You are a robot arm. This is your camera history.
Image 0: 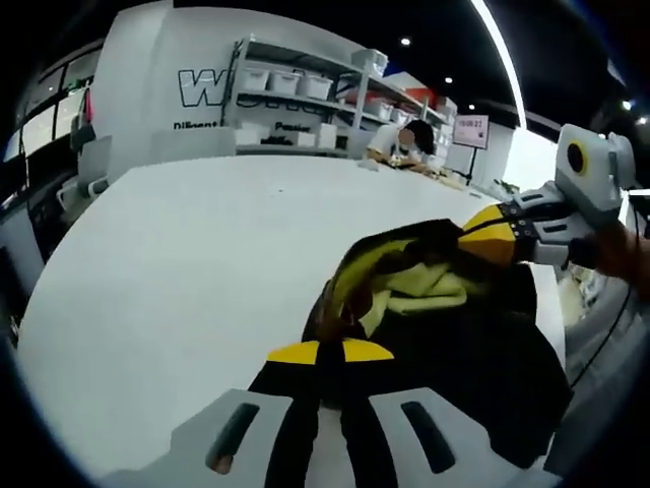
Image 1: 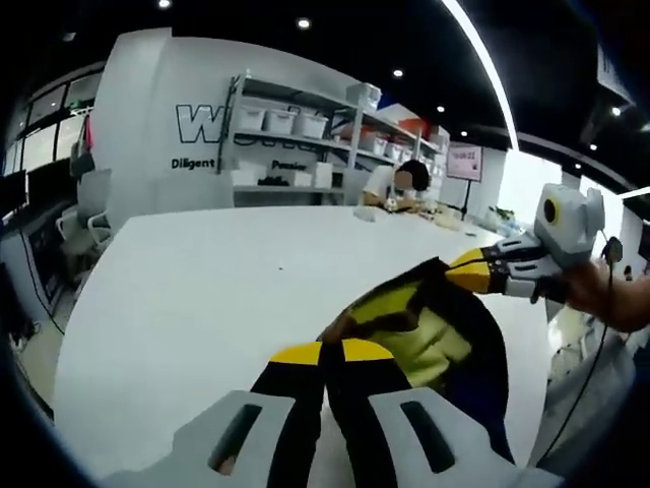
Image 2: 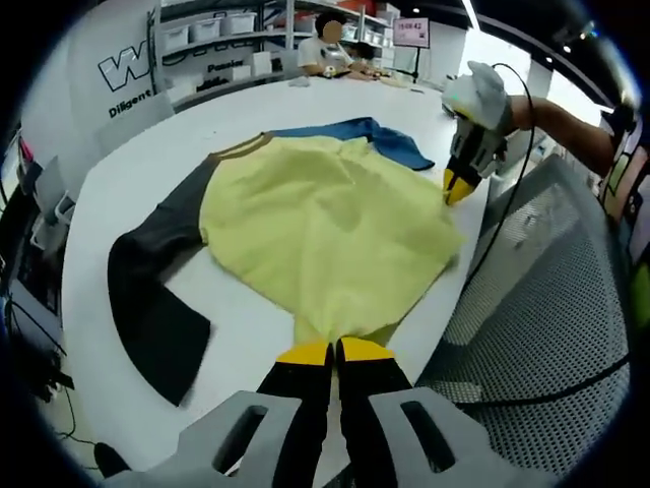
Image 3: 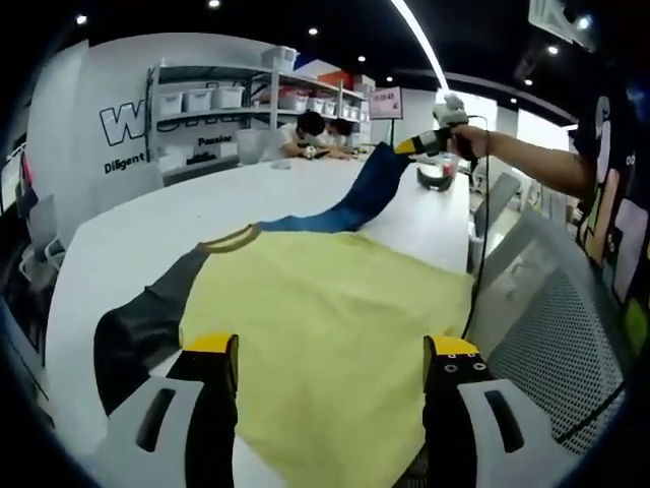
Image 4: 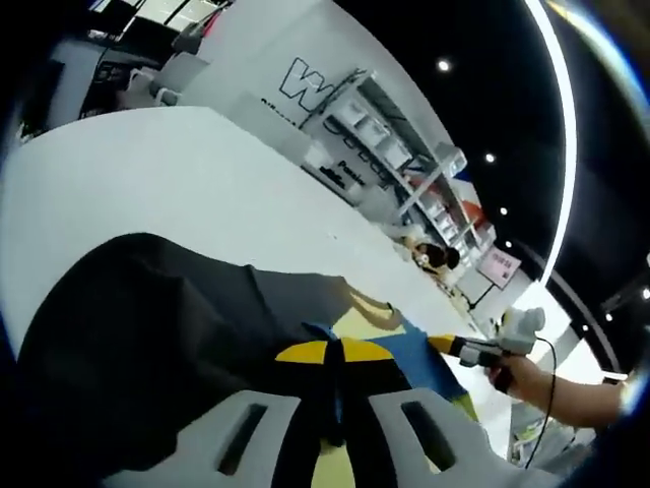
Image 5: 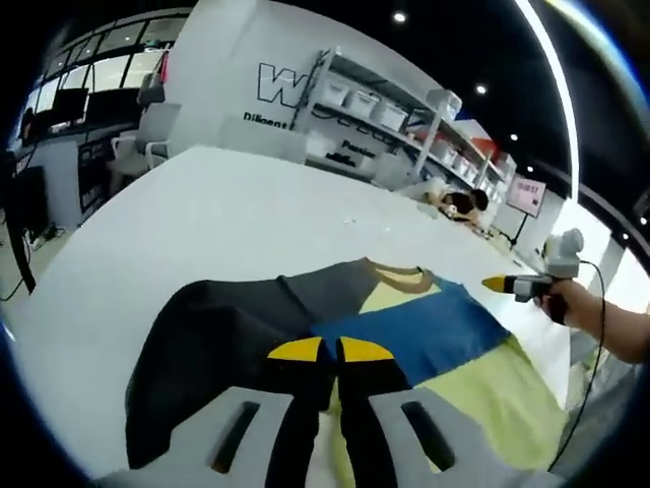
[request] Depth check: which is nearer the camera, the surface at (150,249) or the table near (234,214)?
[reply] surface at (150,249)
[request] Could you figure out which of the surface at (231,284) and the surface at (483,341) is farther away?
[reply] surface at (483,341)
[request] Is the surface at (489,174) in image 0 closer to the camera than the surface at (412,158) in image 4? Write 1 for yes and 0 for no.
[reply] 0
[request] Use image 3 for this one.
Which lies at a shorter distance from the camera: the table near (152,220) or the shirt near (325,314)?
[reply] shirt
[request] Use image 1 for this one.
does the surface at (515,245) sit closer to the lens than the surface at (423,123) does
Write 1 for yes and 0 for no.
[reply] 1
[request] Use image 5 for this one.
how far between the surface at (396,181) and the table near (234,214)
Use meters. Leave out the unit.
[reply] 2.47
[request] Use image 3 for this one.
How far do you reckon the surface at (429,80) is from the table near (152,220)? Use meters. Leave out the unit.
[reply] 6.03
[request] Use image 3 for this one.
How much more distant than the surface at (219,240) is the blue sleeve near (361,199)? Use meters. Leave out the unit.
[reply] 0.09
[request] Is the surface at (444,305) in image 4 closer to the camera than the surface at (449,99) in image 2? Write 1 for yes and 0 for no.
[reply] 0
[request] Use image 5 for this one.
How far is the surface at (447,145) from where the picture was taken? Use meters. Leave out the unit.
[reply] 2.53
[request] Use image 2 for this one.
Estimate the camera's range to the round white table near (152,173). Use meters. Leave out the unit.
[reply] 0.32
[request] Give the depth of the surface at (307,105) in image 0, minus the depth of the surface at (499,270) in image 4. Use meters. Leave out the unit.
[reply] 0.75
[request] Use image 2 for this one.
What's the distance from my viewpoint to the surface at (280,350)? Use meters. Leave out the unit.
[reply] 0.15
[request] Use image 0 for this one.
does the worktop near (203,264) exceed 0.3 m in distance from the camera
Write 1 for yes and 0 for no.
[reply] 0
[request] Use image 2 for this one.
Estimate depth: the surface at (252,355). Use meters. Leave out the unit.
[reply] 0.15
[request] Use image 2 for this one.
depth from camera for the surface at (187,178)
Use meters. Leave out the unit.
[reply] 0.30
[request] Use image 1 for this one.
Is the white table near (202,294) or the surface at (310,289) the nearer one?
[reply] white table near (202,294)
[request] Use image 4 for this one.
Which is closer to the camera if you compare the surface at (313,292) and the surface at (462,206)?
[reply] surface at (313,292)
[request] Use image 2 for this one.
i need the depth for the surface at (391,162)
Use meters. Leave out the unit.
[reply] 0.33
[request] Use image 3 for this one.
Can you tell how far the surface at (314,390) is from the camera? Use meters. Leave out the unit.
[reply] 0.16
